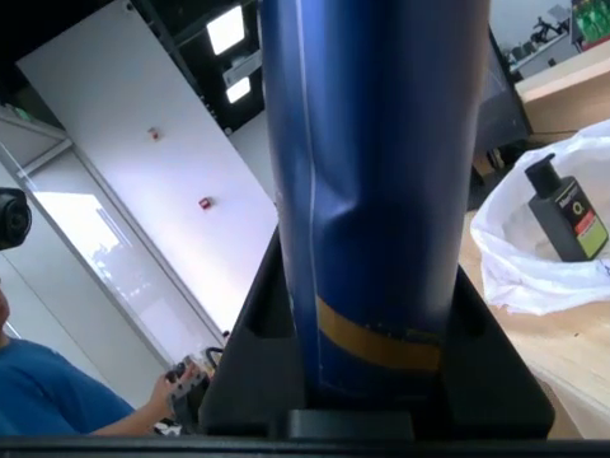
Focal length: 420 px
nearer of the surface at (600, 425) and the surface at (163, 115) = surface at (600, 425)
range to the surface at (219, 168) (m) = 3.51
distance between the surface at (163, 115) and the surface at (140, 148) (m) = 0.33
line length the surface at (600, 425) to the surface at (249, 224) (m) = 3.29
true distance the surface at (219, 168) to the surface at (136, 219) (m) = 0.81
